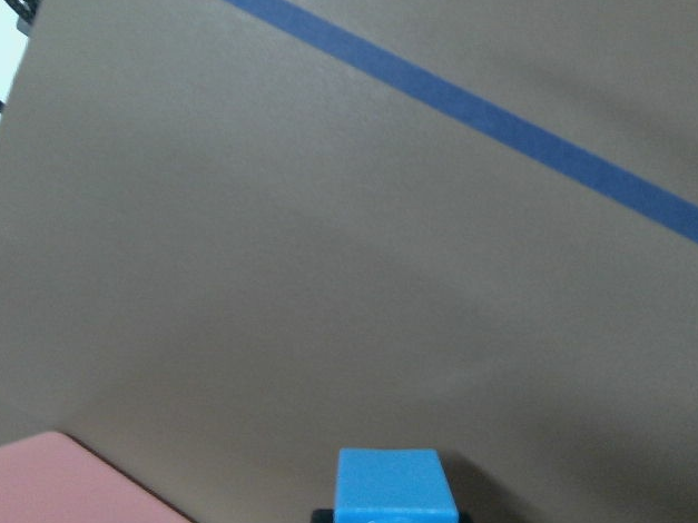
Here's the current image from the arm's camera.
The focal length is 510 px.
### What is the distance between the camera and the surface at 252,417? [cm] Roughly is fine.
About 21 cm

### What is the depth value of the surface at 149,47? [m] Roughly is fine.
About 0.21 m

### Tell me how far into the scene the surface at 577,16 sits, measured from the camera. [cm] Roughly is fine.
About 17 cm

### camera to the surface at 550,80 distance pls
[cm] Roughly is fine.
About 17 cm

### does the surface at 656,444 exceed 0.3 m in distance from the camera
No

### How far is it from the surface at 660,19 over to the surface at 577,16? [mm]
About 25 mm

